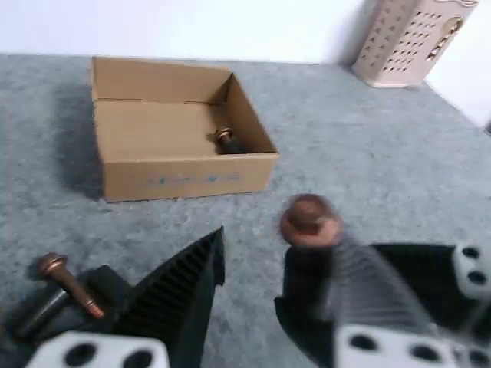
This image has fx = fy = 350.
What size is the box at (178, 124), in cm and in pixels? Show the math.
Physical size ≈ 15.3 cm
Edge pixels: (96, 130), (258, 120)
Apparent size = √((258 - 96)² + (130 - 120)²) = 162 px
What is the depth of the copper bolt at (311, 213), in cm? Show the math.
Physical size ≈ 1.8 cm
Edge pixels: (311, 194), (311, 247)
Apparent size = 247 - 194 = 53 px
Depth = focal length · physical size / apparent size = 350 · 1.8 / 53 = 11.9 cm
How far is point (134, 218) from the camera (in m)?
0.276
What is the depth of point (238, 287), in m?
0.260
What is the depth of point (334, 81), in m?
0.524
